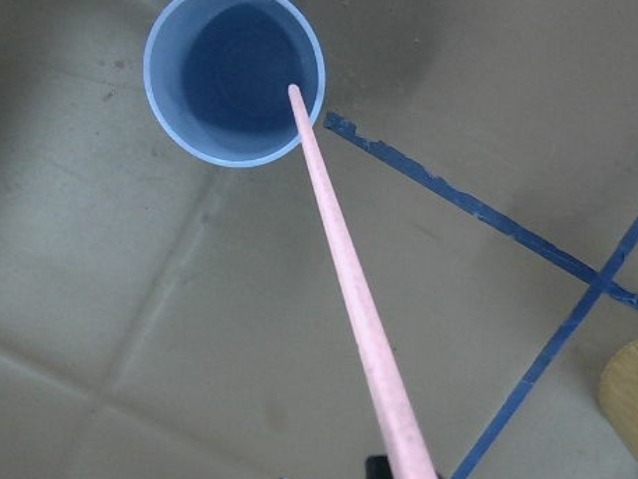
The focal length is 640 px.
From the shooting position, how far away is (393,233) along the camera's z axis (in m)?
0.409

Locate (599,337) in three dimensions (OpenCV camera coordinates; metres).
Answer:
(0.190, 0.067, 0.424)

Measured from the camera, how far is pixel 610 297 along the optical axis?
1.365ft

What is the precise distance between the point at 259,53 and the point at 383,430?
28.0 centimetres

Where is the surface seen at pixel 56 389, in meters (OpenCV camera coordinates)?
(-0.176, 0.101, 0.443)

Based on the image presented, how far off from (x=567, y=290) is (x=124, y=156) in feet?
0.967

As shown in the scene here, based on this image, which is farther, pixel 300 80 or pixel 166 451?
pixel 166 451

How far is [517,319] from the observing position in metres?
0.422

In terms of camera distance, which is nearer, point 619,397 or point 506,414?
point 619,397

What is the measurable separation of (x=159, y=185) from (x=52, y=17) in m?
0.111

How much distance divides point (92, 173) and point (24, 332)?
0.388 ft

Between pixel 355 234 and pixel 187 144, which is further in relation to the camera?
pixel 355 234

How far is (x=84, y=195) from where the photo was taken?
40.9 centimetres

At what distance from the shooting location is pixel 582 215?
40.3 centimetres

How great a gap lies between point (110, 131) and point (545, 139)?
264mm

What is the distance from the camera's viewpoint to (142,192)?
1.336 feet

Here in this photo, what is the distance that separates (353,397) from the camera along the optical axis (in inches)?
17.29

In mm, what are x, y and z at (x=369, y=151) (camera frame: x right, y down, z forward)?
(31, -54, 396)

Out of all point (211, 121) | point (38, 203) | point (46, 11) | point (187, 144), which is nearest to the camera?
point (187, 144)

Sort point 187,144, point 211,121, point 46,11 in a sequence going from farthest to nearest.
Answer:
1. point 46,11
2. point 211,121
3. point 187,144

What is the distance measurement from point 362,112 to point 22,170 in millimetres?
210

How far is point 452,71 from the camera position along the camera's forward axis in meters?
0.383

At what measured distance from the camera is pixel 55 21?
0.383m
